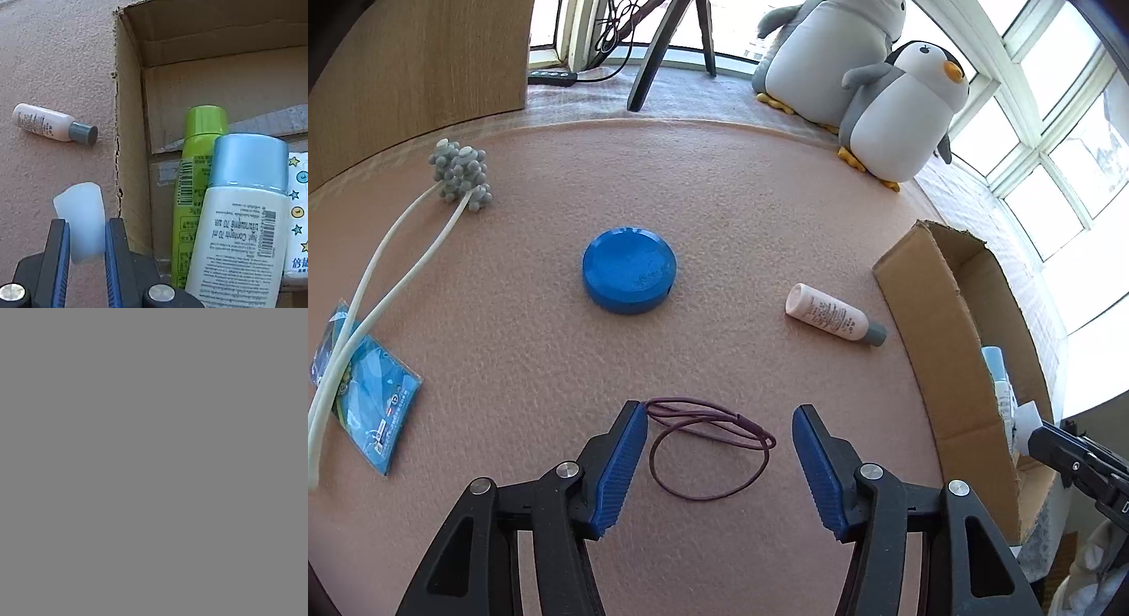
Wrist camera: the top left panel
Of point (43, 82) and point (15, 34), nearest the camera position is point (43, 82).
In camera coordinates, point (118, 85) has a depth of 18 centimeters.
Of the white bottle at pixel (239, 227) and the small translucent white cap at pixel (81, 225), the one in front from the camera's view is the small translucent white cap.
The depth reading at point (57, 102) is 27 centimeters.
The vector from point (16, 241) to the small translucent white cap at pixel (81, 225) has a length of 13 centimeters.
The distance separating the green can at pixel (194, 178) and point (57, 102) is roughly 14 centimeters.
